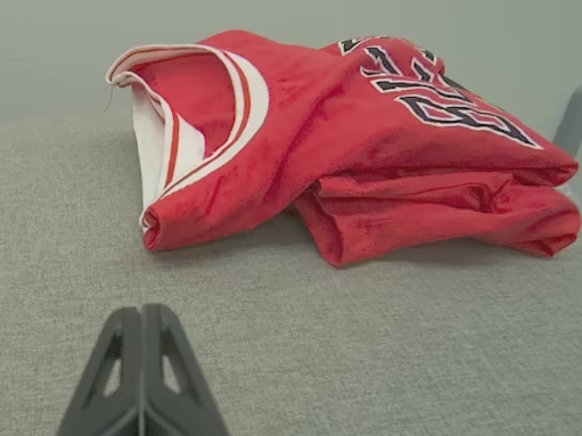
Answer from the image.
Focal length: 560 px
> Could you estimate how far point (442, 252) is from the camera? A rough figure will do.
I'd estimate 32 centimeters.
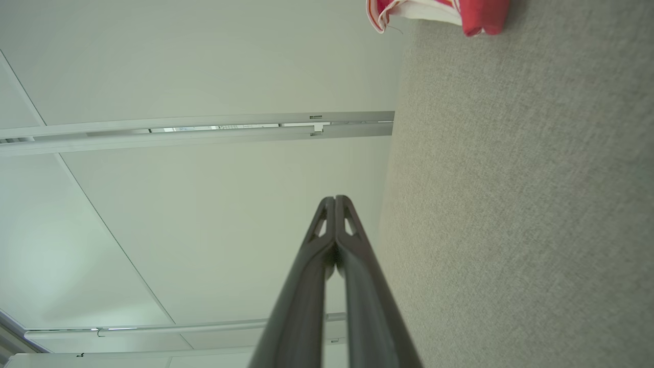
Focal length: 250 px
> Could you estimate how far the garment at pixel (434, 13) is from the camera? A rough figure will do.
I'd estimate 18 centimeters.
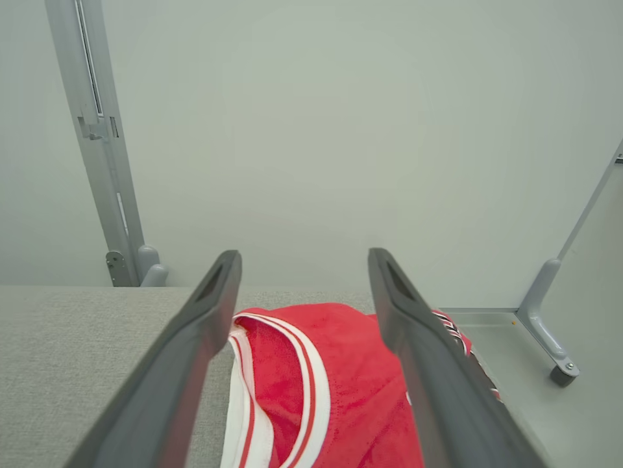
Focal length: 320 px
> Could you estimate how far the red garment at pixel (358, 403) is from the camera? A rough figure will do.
I'd estimate 21 centimeters.
